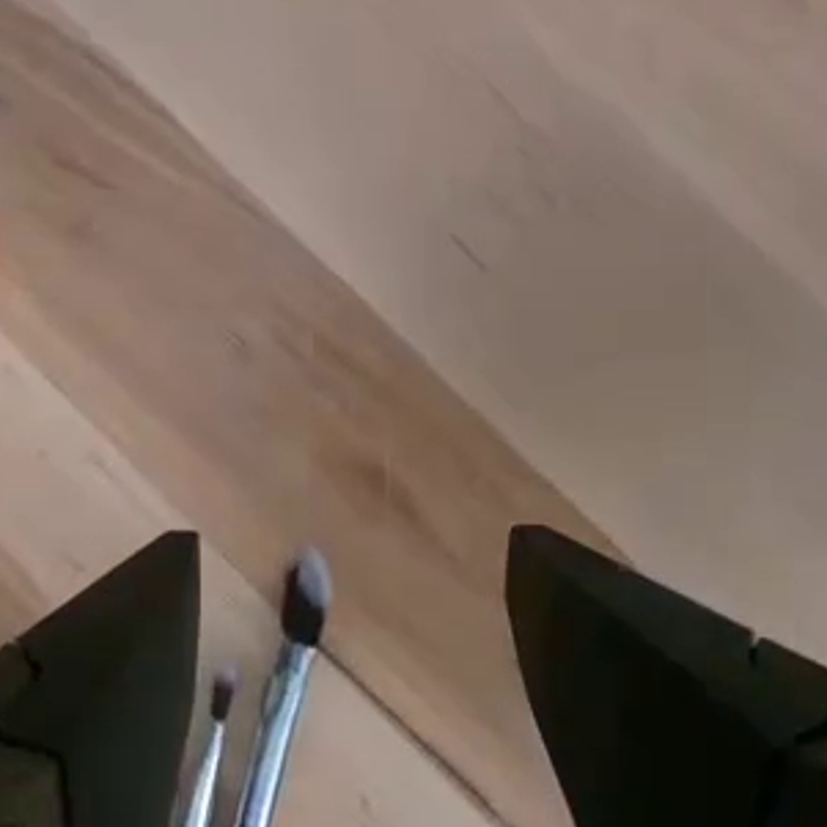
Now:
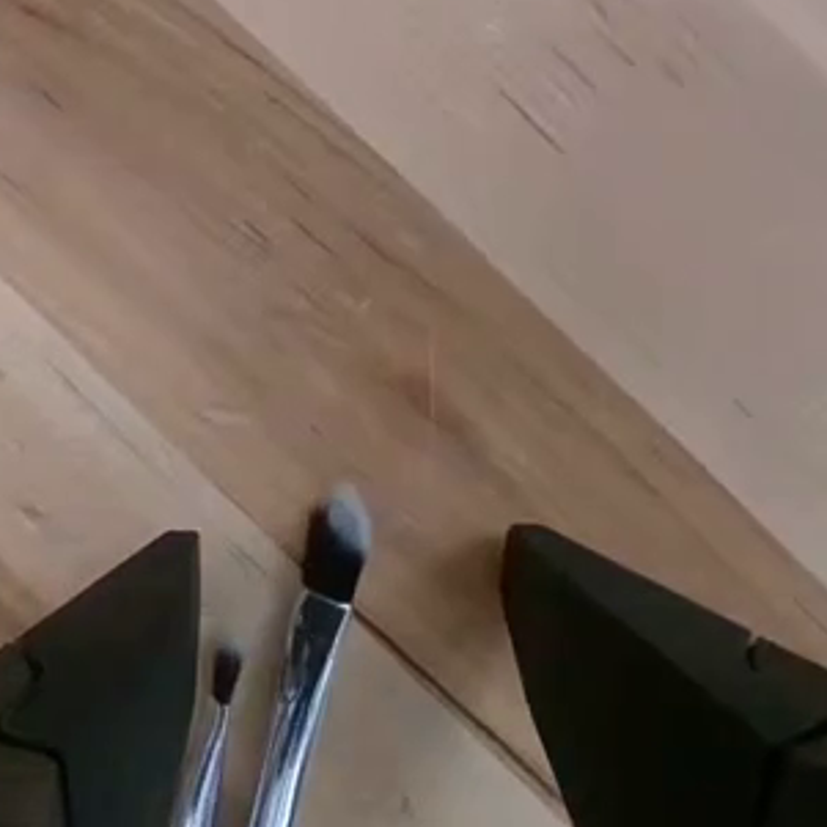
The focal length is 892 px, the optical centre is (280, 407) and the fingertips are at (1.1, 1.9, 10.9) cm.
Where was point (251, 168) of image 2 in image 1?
[242, 294]
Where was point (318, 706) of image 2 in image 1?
[291, 727]
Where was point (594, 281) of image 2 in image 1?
[522, 387]
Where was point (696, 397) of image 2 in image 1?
[606, 483]
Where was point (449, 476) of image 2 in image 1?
[397, 544]
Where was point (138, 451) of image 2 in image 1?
[153, 519]
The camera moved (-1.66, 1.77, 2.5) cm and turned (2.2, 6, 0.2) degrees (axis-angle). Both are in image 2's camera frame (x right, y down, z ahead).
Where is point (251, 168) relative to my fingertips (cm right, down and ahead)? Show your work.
Match in image 1: (242, 294)
Lens distortion: small
Corrected for the turn = (242, 294) rotated by (-2.2, -6, -0.2) degrees = (148, 328)
Shift in y = 328 − 168 = 160 px
Pixels from centre = 328 − 407 = -79 px
Depth = (focal length × move down − pixels from centre × move ahead) / shift = (892 × 1.77 − (-79) × 2.5) / 160 = (1578.84 − (-197.5)) / 160 = 1776.34 / 160 = 11.1 cm
Right of the camera = (x − centre x) × depth / focal length = (251 − 280) × 11.1 / 892 = -0.4 cm
Down from the camera = (y − centre y) × depth / focal length = (168 − 407) × 11.1 / 892 = -3.0 cm
From the fingertips = (right, down, depth) − fingertips = (-0.4, -3.0, 11.1) − (1.1, 1.9, 10.9) = (-1.5, -4.9, 0.2) cm
Between the fingers? no
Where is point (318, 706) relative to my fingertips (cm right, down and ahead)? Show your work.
Match in image 1: (291, 727)
Lens distortion: small
Corrected for the turn = (291, 727) rotated by (-2.2, -6, -0.2) degrees = (198, 768)
Shift in x = 198 − 318 = -120 px
Pixels from centre = 198 − 280 = -82 px
Depth = (focal length × move right − pixels from centre × move ahead) / shift = (892 × (-1.66) − (-82) × 2.5) / (-120) = (-1480.72 − (-205)) / (-120) = -1275.72 / (-120) = 10.6 cm
Right of the camera = (x − centre x) × depth / focal length = (318 − 280) × 10.6 / 892 = 0.5 cm
Down from the camera = (y − centre y) × depth / focal length = (706 − 407) × 10.6 / 892 = 3.6 cm
From the fingertips = (right, down, depth) − fingertips = (0.5, 3.6, 10.6) − (1.1, 1.9, 10.9) = (-0.6, 1.7, -0.3) cm
Between the fingers? maybe
